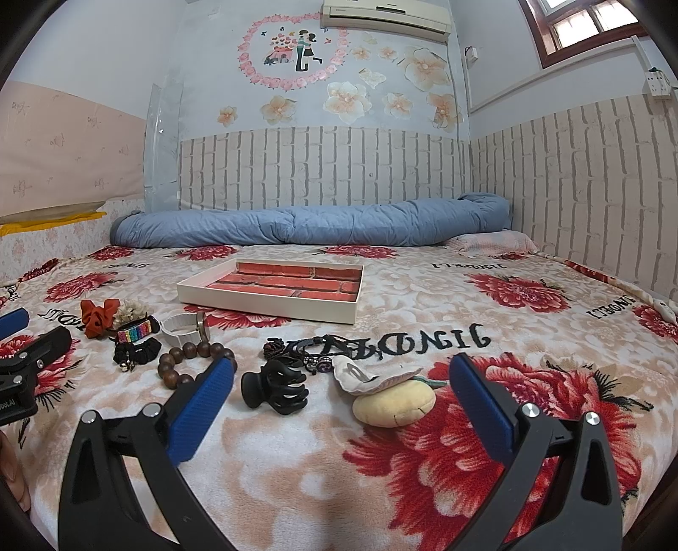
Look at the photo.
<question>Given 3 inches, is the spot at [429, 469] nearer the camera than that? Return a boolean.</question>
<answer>False</answer>
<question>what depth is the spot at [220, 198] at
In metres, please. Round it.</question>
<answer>1.40 metres</answer>
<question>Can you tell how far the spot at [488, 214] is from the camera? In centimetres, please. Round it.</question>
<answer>99 centimetres</answer>
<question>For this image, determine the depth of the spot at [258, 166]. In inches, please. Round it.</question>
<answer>54 inches</answer>
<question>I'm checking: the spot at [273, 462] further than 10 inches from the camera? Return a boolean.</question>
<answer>False</answer>
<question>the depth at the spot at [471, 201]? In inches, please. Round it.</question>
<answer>42 inches</answer>
